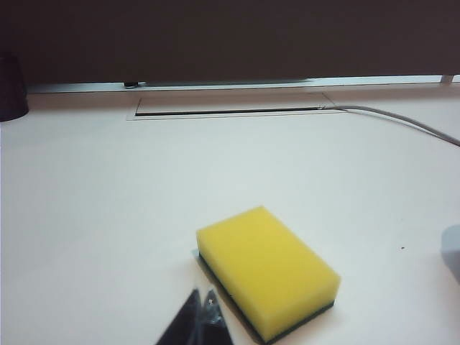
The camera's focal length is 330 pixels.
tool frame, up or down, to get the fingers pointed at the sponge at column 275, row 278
Down.

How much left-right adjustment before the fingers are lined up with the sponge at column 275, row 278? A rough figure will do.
4 cm right.

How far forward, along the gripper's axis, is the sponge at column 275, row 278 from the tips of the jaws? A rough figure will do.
11 cm.

